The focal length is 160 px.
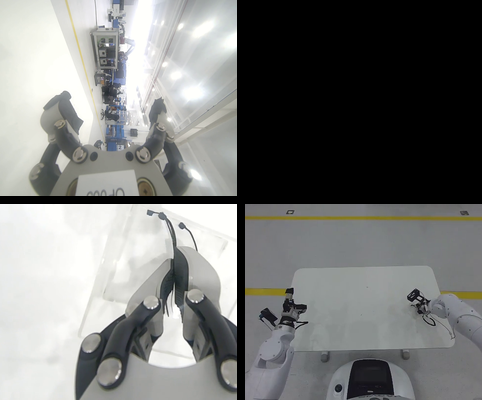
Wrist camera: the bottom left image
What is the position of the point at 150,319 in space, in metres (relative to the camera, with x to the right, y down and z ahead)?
(0.016, 0.008, 0.084)

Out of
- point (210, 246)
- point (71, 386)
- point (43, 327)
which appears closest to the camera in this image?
point (210, 246)

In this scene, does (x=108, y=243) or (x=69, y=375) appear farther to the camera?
(x=69, y=375)

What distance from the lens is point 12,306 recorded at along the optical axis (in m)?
0.173

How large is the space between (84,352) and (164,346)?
11.4 centimetres

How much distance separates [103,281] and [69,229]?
0.049 metres

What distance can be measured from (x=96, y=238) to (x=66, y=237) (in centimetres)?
2.1

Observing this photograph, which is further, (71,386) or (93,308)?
(71,386)

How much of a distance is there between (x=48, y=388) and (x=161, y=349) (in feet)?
0.385

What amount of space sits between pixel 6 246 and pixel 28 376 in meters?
0.127

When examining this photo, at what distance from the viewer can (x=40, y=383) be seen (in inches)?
8.52

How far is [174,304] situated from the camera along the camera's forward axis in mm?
150

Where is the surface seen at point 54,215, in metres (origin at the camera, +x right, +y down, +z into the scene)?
(-0.046, -0.064, 0.127)

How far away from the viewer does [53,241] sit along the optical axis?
0.137m

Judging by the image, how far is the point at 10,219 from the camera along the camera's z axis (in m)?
0.134

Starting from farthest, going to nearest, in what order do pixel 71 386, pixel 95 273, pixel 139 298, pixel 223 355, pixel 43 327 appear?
pixel 71 386 → pixel 43 327 → pixel 95 273 → pixel 139 298 → pixel 223 355

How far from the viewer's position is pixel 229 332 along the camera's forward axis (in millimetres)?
65

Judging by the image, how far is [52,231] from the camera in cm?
13.3

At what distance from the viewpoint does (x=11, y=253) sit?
148 mm

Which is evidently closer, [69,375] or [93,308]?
[93,308]

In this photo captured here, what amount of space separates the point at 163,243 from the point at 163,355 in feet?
0.388

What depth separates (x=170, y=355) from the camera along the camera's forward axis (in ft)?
0.599

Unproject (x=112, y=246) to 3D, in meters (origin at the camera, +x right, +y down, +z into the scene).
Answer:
(-0.005, -0.044, 0.132)
